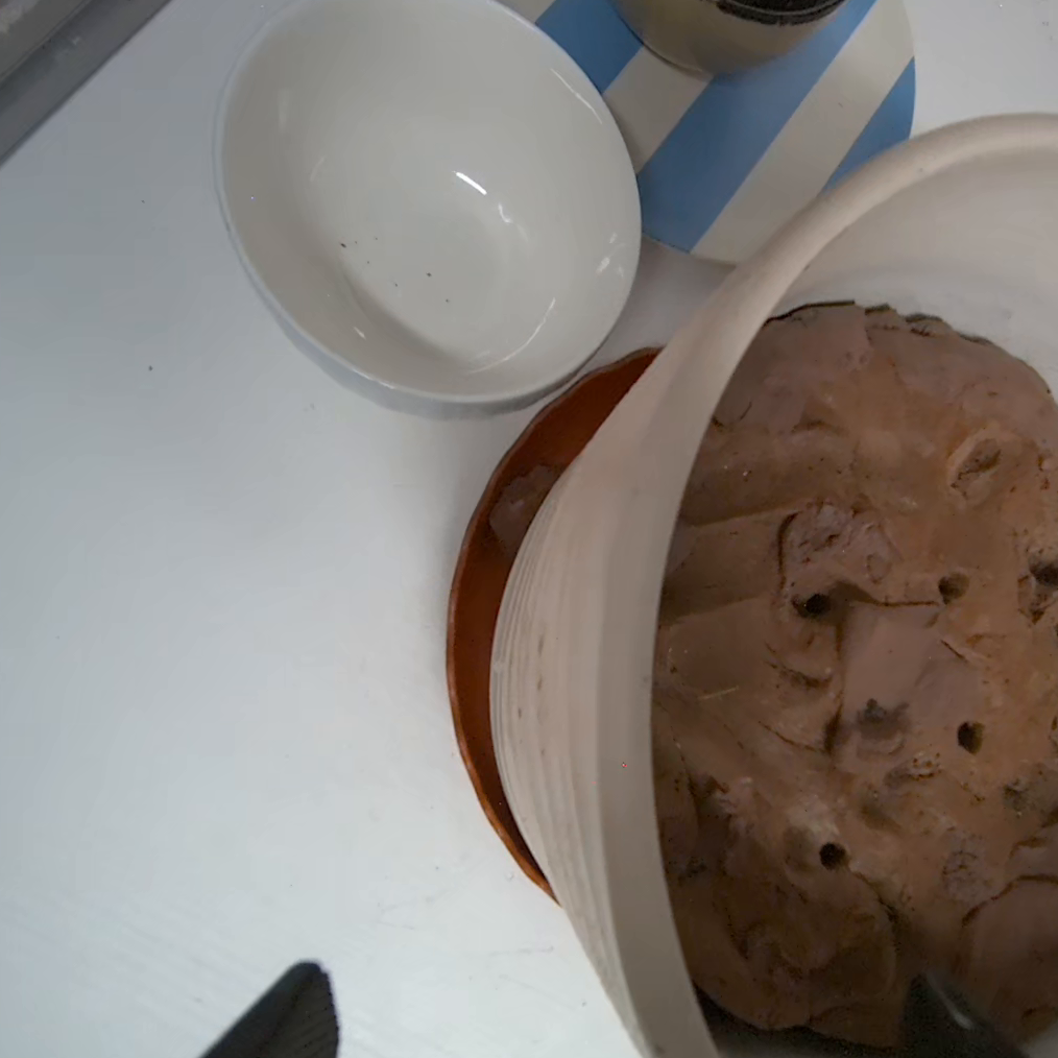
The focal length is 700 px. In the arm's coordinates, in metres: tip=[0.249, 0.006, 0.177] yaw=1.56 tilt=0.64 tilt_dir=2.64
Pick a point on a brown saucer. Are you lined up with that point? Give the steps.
Brown saucer: at (485, 564)
Spot straight below the gripper: (623, 998)
Gap right in the picture ~ 0.002 m
Gap up in the picture ~ 0.075 m
Picture right, in the arm's axes = (cos(yaw), sin(yaw)) = (cos(1.56), sin(1.56)) = (0.011, 1.000)
Picture up, in the arm's axes = (-sin(yaw), cos(yaw)) = (-1.000, 0.011)
Move = gap right * picture right + gap up * picture up = 0.002 * (0.011, 1.000) + 0.075 * (-1.000, 0.011) = (-0.075, 0.003) m
New position = tip + move = (0.249, 0.006) + (-0.075, 0.003) = (0.174, 0.009) m
Distance to move = sqrt((-0.075)**2 + 0.003**2) = 0.075 m
Lined up (within 0.02 m)? 0.075 >= 0.02, so no
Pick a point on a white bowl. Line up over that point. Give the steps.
White bowl: at (423, 155)
Spot straight below the gripper: (623, 998)
Gap right in the picture ~ -0.022 m
Gap up in the picture ~ 0.202 m
Picture right, in the arm's axes = (cos(yaw), sin(yaw)) = (cos(1.56), sin(1.56)) = (0.011, 1.000)
Picture up, in the arm's axes = (-sin(yaw), cos(yaw)) = (-1.000, 0.011)
Move = gap right * picture right + gap up * picture up = -0.022 * (0.011, 1.000) + 0.202 * (-1.000, 0.011) = (-0.202, -0.020) m
New position = tip + move = (0.249, 0.006) + (-0.202, -0.020) = (0.047, -0.014) m
Distance to move = sqrt((-0.202)**2 + (-0.020)**2) = 0.203 m
Lined up already (within 0.02 m)? 0.203 >= 0.02, so no
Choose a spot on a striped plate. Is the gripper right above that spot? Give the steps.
Striped plate: at (736, 142)
Spot straight below the gripper: (623, 998)
Gap right in the picture ~ 0.107 m
Gap up in the picture ~ 0.250 m
Picture right, in the arm's axes = (cos(yaw), sin(yaw)) = (cos(1.56), sin(1.56)) = (0.011, 1.000)
Picture up, in the arm's axes = (-sin(yaw), cos(yaw)) = (-1.000, 0.011)
Move = gap right * picture right + gap up * picture up = 0.107 * (0.011, 1.000) + 0.250 * (-1.000, 0.011) = (-0.249, 0.110) m
New position = tip + move = (0.249, 0.006) + (-0.249, 0.110) = (0.000, 0.116) m
Distance to move = sqrt((-0.249)**2 + 0.110**2) = 0.272 m
Lined up (within 0.02 m)? 0.272 >= 0.02, so no
